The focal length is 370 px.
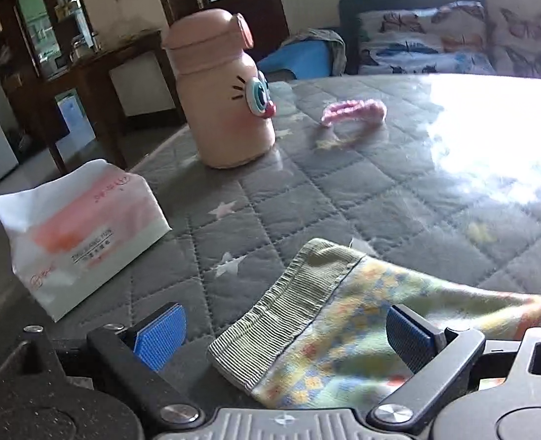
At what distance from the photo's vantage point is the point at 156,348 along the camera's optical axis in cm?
11.1

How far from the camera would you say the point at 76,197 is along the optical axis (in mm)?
259

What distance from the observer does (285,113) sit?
1.452 feet

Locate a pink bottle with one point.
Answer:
(224, 104)

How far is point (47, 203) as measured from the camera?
25.8 centimetres

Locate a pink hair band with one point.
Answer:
(353, 112)

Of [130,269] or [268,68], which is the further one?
[268,68]

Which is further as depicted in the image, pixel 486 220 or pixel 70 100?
pixel 70 100

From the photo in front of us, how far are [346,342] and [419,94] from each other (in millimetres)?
345

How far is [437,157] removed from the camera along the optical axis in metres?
0.28

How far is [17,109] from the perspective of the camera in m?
3.53

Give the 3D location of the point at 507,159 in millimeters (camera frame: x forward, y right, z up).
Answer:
(256, 196, 50)

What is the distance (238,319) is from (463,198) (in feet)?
0.57

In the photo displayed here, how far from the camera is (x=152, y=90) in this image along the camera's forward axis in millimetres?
2549

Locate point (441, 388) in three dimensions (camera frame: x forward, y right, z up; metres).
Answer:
(0.066, 0.036, -0.036)

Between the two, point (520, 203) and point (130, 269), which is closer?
point (520, 203)

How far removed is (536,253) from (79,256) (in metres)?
0.30

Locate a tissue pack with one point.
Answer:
(82, 228)

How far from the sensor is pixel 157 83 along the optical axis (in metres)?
2.50

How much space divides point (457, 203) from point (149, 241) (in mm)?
232
